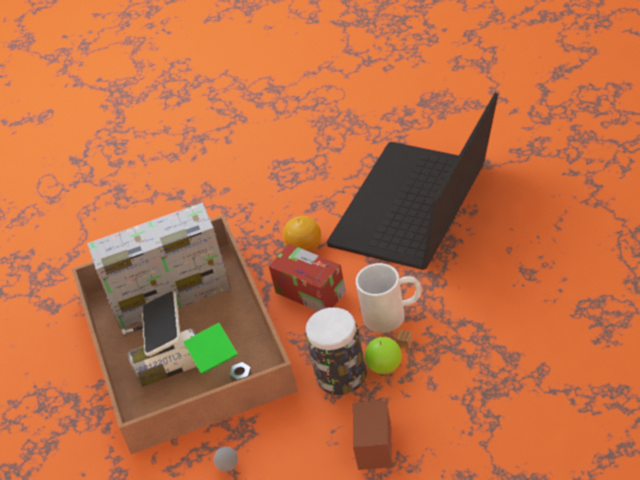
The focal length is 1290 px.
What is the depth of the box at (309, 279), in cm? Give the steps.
True size: about 14.0 cm
Edges: (271, 263), (343, 294)
Size in pixels = sqrt((343 - 271)^2 + (294 - 263)^2) = 78 px
Distance from the camera = focal length * true size / size in pixels = 1290 * 14.0 / 78 = 231.5 cm
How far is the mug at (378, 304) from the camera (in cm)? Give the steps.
True size: about 11.3 cm
Edges: (368, 327), (395, 271)
Size in pixels = sqrt((395 - 368)^2 + (327 - 271)^2) = 62 px
Distance from the camera = focal length * true size / size in pixels = 1290 * 11.3 / 62 = 235.1 cm
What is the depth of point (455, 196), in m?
2.352
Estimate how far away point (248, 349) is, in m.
2.279
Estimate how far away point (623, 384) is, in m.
2.108
